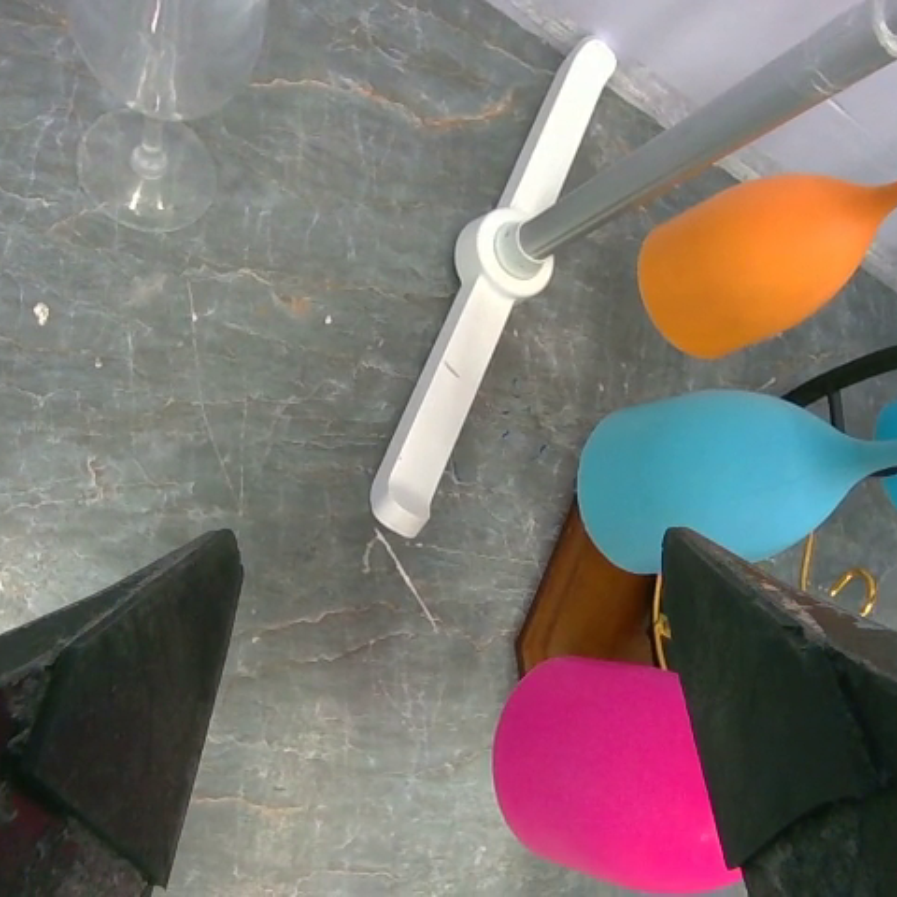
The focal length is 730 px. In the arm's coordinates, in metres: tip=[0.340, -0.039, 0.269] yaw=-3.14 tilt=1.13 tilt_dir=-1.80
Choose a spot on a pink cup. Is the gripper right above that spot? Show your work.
Pink cup: pixel (598, 776)
Spot straight below the gripper: (231, 571)
Error right in the picture ≈ 0.097 m
Error up in the picture ≈ -0.072 m
Picture right, in the arm's axes = (cos(yaw), sin(yaw)) = (cos(-3.14), sin(-3.14)) = (-1.000, -0.002)
Picture up, in the arm's axes = (-sin(yaw), cos(yaw)) = (0.002, -1.000)
Move = error right · picture right + error up · picture up = 0.097 · (-1.000, -0.002) + (-0.072) · (0.002, -1.000) = (-0.097, 0.072) m
Goal = tip + move = (0.340, -0.039) + (-0.097, 0.072) = (0.243, 0.033) m
Length of the move = √((-0.097)² + 0.072²) = 0.121 m
Lined up (within 0.02 m)? 0.121 ≥ 0.02, so no
